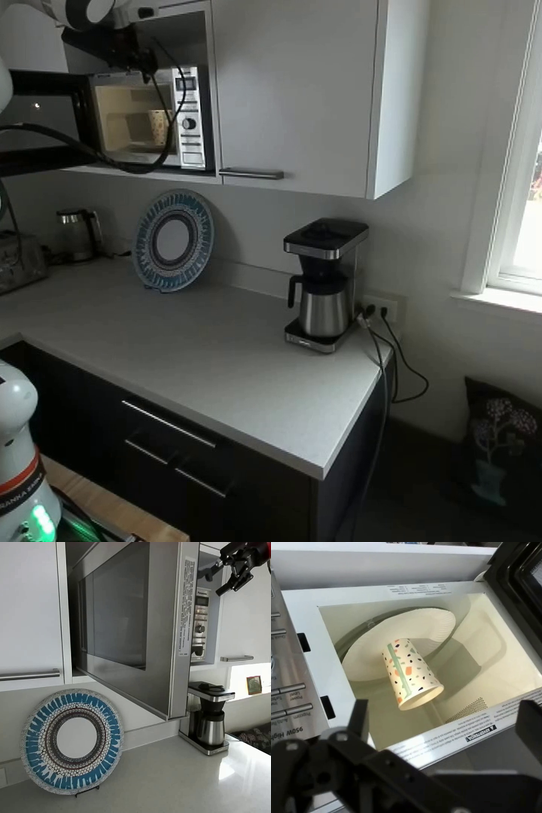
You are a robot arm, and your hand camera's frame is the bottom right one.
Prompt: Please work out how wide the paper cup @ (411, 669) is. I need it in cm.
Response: 7.0 cm

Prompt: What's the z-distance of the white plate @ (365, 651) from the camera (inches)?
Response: 19.1 in

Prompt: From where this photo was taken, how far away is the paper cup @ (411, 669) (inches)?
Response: 18.6 in

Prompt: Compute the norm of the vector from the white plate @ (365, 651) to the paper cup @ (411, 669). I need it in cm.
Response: 8.6 cm

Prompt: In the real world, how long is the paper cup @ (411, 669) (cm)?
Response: 12.5 cm

